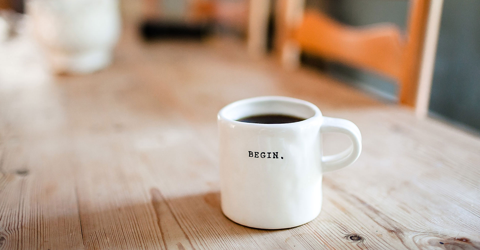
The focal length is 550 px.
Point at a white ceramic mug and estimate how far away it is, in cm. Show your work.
Pixel: (277, 161)
Endpoints: (228, 217), (320, 113)
Size in the image = √((320 − 228)² + (217 − 113)²) = 139 px
True size ≈ 11.4 cm
Distance from the camera = focal length × true size ÷ size in the image = 550 × 11.4 ÷ 139 = 45.1 cm
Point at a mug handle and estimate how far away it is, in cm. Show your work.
Pixel: (346, 153)
Endpoints: (340, 168), (342, 119)
Size in the image = √((342 − 340)² + (168 − 119)²) = 49 px
True size ≈ 4.1 cm
Distance from the camera = focal length × true size ÷ size in the image = 550 × 4.1 ÷ 49 = 46.0 cm
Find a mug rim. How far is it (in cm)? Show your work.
Pixel: (270, 98)
Endpoints: (219, 112), (319, 110)
Size in the image = √((319 − 219)² + (112 − 110)²) = 100 px
True size ≈ 8.7 cm
Distance from the camera = focal length × true size ÷ size in the image = 550 × 8.7 ÷ 100 = 47.9 cm
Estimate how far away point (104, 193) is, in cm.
52.6
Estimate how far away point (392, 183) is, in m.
0.54
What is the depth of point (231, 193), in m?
0.47
